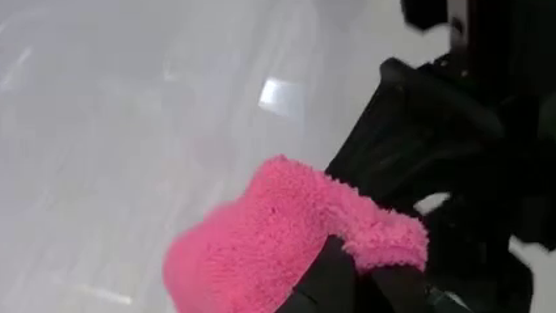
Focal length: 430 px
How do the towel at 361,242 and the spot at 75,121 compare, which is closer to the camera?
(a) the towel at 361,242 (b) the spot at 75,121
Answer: a
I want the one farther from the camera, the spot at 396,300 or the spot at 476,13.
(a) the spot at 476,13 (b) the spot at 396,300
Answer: a
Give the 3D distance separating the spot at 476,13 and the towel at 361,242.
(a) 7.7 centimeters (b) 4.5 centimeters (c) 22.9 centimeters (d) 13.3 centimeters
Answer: a
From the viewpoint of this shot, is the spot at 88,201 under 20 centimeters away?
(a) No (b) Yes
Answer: a
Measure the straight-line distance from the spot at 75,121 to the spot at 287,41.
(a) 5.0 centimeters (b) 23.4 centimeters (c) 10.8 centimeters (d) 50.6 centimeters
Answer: b
